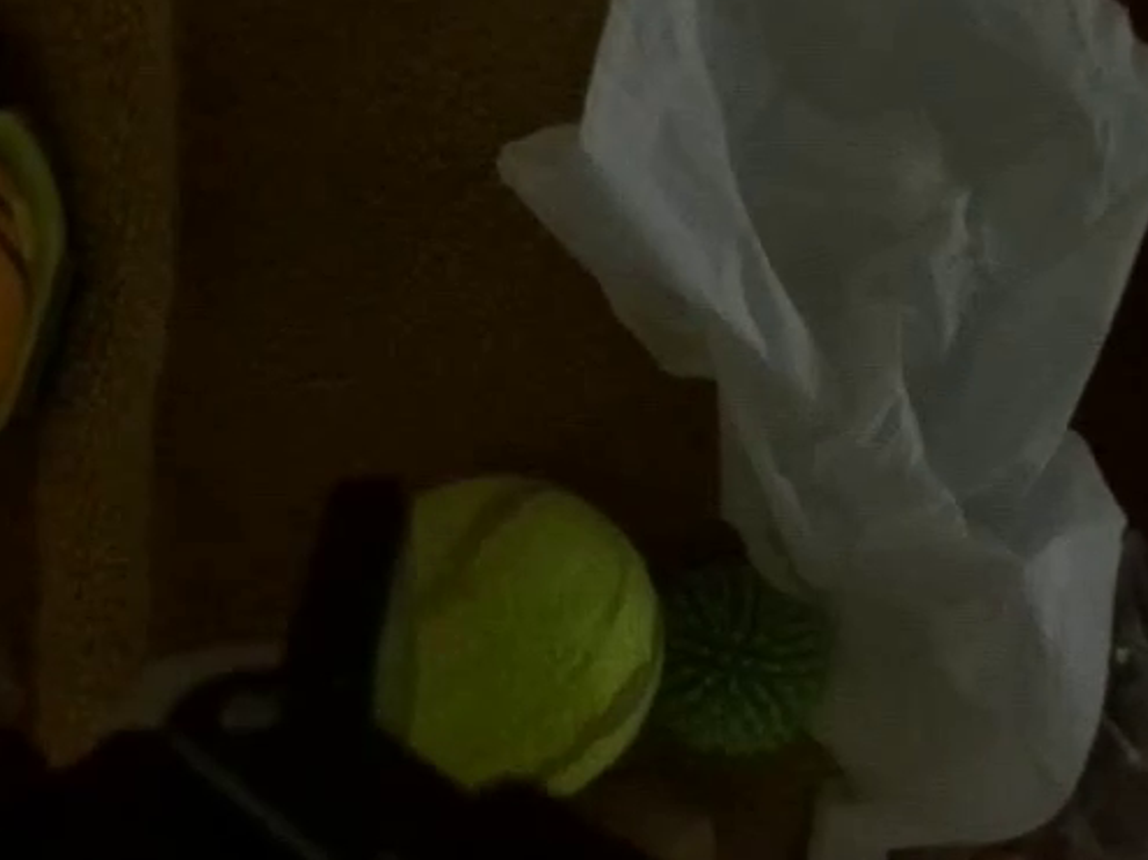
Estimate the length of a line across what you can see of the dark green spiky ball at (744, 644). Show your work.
True size ≈ 3.7 cm
Edge pixels: (738, 755), (750, 565)
Apparent size = √((750 − 738)² + (755 − 565)²) = 190 px
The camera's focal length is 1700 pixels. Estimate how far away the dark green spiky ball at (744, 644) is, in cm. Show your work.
Distance = focal length × true size / apparent size = 1700 × 3.7 / 190 = 33.1 cm
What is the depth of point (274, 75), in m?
0.323
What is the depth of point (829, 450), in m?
0.309
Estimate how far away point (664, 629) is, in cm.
32.0
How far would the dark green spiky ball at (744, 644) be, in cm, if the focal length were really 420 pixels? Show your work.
Distance = focal length × true size / apparent size = 420 × 3.7 / 190 = 8.2 cm
